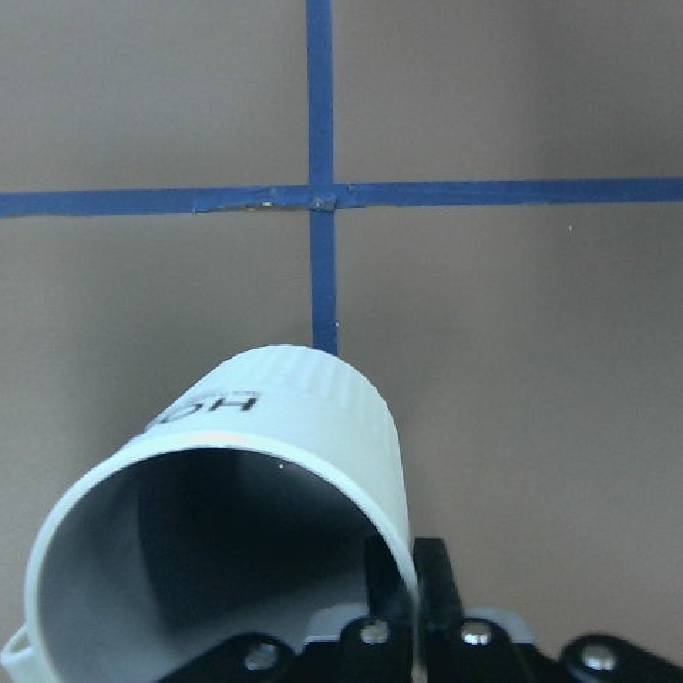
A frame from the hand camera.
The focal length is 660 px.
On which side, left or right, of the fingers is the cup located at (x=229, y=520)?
left
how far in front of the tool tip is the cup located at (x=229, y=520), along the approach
66 millimetres
